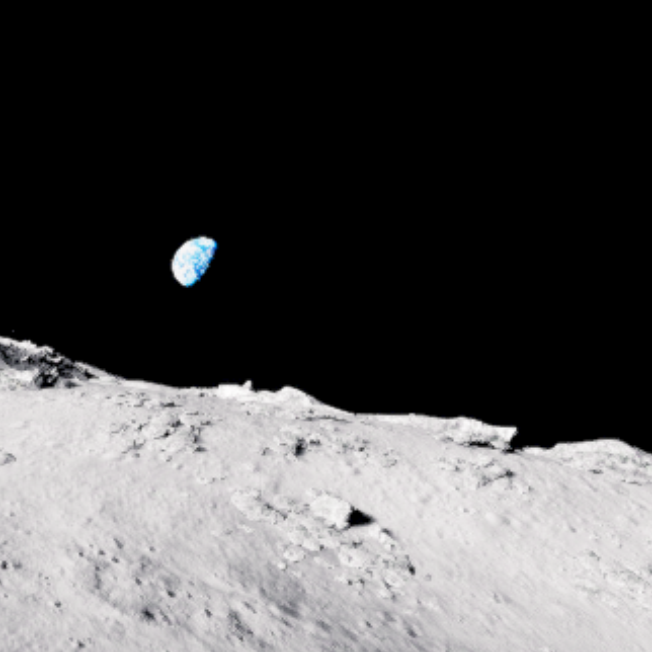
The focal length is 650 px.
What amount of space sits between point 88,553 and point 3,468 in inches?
470

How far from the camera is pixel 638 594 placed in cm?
3366

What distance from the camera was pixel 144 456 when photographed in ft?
125

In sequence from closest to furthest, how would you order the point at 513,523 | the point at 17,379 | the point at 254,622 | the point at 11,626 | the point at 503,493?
the point at 11,626, the point at 254,622, the point at 513,523, the point at 503,493, the point at 17,379

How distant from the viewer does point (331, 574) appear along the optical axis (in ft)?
96.2

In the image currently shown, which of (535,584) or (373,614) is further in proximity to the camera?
(535,584)

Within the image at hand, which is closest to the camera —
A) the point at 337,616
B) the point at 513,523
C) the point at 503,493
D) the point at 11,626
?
the point at 11,626

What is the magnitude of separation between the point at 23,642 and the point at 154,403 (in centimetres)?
3359

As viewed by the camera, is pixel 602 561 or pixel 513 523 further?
pixel 513 523

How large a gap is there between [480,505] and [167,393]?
30.7 metres

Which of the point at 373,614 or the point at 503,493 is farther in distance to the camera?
the point at 503,493

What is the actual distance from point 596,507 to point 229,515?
78.4 ft

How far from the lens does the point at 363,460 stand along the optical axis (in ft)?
143

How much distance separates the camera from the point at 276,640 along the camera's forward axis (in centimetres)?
2146

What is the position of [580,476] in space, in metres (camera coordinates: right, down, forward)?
(17.21, 10.97, 47.90)

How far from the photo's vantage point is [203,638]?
20118 millimetres

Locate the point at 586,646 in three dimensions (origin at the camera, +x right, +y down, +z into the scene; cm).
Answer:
(1065, 1369, 2819)

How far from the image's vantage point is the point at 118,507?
31267mm

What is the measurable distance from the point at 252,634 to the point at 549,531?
22881 millimetres

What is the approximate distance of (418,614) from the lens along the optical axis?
27340mm

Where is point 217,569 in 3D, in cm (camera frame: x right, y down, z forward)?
(-477, 1075, 2687)

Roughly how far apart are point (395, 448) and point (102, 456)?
20825mm

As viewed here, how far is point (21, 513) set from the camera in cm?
2837
